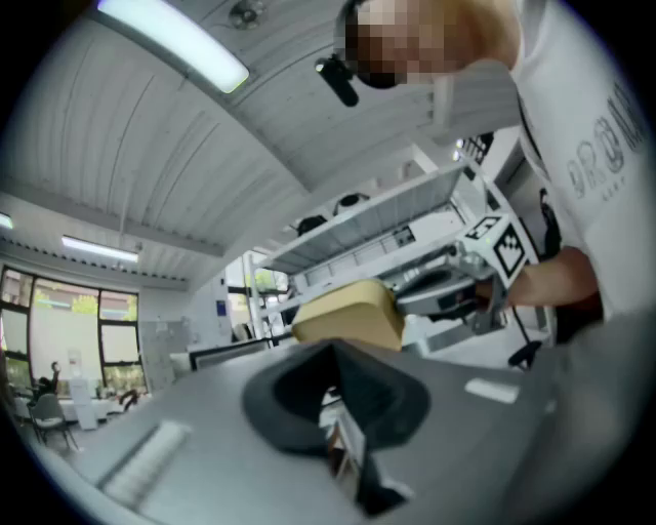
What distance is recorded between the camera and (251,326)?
461.3 cm

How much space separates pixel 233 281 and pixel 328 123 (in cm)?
513.0

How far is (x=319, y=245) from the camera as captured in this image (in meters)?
1.36

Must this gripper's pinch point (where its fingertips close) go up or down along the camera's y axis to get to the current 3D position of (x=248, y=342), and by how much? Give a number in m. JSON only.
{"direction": "down", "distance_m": 0.336}

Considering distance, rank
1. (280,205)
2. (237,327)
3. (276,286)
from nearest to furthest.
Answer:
(280,205) < (237,327) < (276,286)

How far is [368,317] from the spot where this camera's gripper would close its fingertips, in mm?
70

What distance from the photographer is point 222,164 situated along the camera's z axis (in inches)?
50.38

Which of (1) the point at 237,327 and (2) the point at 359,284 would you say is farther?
(1) the point at 237,327

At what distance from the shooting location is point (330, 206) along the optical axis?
3.69 metres

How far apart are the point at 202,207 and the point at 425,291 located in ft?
7.92

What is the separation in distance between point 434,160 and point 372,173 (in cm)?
75.2

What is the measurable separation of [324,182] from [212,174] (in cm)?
132.2

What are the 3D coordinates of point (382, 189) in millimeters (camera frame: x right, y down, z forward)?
(1614, -2153, 4226)

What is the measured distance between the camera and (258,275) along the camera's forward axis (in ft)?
18.89

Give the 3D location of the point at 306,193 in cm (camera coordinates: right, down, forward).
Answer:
(-26.7, -84.5, 181.5)

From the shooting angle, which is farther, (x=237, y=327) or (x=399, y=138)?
(x=237, y=327)

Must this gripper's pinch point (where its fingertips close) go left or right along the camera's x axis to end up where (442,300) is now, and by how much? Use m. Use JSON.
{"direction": "right", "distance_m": 0.129}

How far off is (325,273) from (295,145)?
6.60 m

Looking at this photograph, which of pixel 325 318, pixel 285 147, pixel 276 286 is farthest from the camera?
pixel 276 286

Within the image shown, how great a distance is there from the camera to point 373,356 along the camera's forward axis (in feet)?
0.23

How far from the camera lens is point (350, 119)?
1271mm

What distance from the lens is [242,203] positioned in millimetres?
1867

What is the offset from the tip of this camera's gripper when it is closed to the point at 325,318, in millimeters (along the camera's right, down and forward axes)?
(-12, 20, 82)

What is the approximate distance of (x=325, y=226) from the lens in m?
1.08

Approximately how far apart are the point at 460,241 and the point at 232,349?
2.691 ft

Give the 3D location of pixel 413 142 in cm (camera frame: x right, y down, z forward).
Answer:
(96.1, -135.3, 136.3)

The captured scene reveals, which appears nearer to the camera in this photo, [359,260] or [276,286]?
[276,286]
